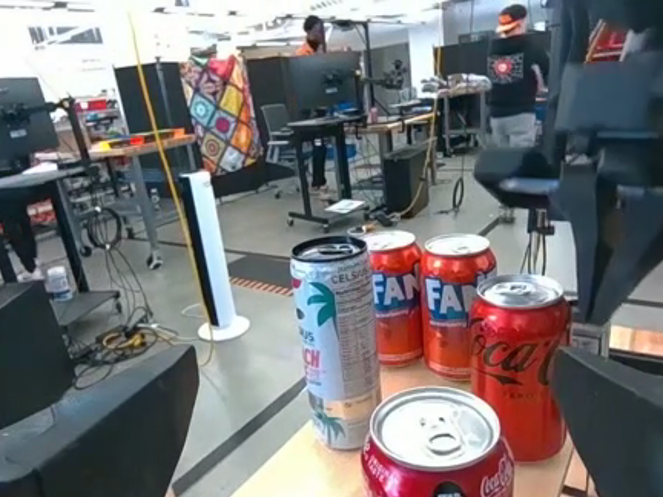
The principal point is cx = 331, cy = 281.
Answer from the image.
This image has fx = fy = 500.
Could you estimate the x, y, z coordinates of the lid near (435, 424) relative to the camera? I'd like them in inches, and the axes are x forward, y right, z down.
(8.4, 1.8, 2.4)
